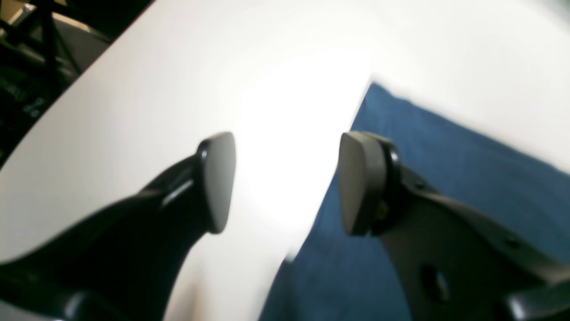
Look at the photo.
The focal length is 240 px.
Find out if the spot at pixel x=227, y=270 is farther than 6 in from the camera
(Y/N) Y
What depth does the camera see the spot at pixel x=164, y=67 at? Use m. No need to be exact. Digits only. 0.27
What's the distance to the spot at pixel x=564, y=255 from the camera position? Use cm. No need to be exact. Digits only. 22
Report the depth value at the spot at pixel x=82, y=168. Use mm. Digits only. 226
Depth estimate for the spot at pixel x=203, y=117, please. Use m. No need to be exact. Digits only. 0.25
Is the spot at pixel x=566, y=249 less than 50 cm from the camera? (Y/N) Y
